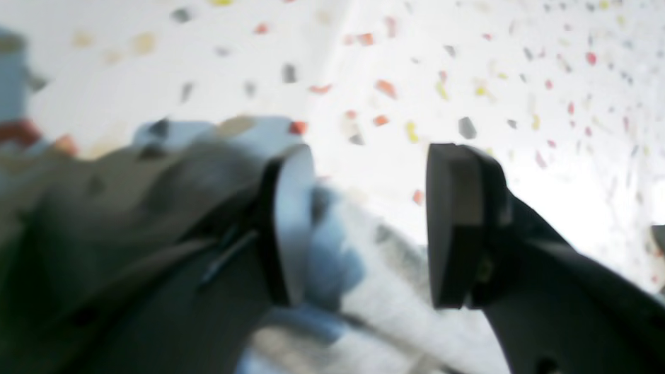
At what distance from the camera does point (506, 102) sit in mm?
239

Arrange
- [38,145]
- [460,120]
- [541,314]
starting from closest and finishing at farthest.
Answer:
[541,314], [38,145], [460,120]

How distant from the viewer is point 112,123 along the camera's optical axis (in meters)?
0.154

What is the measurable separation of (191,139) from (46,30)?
5.9 cm

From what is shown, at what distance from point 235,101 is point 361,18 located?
8.3cm

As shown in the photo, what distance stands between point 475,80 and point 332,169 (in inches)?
4.52

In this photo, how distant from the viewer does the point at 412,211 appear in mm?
200

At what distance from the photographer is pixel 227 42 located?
0.175 meters

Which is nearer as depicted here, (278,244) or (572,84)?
(278,244)

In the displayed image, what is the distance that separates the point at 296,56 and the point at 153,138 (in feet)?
0.240

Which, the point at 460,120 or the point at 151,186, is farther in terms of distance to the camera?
the point at 460,120

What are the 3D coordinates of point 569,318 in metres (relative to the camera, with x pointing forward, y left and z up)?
(0.061, -0.041, -0.023)

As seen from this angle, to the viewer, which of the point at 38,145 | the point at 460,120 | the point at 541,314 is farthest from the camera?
the point at 460,120

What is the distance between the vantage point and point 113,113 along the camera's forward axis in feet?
0.506

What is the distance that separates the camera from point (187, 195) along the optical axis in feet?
0.506

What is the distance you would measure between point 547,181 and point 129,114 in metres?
0.239

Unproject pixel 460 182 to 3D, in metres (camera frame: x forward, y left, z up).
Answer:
(0.082, -0.028, 0.001)

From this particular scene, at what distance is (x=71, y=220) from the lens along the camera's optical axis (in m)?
0.138

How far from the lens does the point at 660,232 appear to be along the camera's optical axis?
0.285 m

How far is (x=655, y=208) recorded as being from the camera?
0.949ft

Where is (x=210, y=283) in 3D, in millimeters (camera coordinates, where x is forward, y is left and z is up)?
(76, 23, -19)

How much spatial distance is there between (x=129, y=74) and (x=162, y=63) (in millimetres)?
13

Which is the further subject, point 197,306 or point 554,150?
point 554,150
